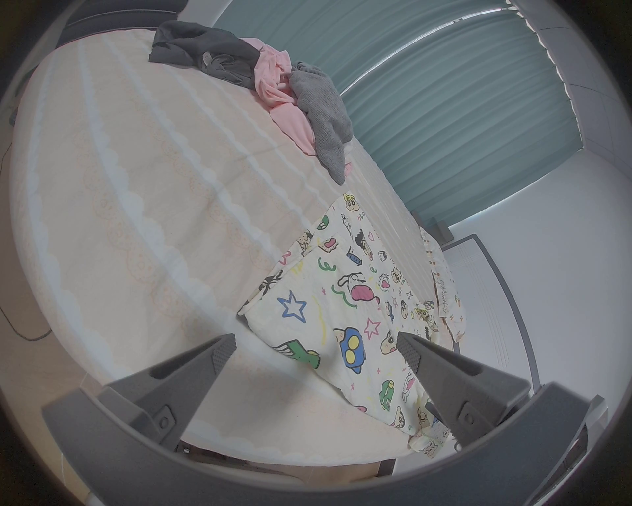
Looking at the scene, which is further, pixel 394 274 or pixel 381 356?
pixel 394 274

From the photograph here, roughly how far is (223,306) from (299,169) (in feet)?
0.816

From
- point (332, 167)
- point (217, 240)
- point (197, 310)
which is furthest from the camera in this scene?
point (332, 167)

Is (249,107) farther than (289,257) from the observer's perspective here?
Yes

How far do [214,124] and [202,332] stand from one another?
0.248m

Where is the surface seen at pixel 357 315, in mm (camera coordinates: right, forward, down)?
(48, 179, 69)

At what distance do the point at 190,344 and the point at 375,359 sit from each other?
195 millimetres

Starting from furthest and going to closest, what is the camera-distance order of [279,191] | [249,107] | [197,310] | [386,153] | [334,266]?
[386,153] → [249,107] → [279,191] → [334,266] → [197,310]

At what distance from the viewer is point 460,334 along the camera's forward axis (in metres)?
0.766

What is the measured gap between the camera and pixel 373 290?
7.41 inches

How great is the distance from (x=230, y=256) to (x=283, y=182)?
144mm

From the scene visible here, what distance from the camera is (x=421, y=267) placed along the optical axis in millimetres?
705

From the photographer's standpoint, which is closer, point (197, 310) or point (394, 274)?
point (197, 310)

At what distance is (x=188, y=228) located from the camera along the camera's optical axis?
114mm

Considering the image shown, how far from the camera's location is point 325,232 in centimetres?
24.1

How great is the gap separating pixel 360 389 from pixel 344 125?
0.480m

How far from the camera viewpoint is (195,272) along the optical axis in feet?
0.350

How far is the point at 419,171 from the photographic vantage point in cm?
130.2

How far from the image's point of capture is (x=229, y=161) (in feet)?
0.565

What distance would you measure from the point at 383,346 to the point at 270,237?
0.644 ft

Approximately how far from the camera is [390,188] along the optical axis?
1.045 metres

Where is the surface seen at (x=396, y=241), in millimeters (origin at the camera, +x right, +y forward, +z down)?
(265, 525, -37)

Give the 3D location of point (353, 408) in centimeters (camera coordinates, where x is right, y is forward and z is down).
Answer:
(4.2, 14.2, 16.8)
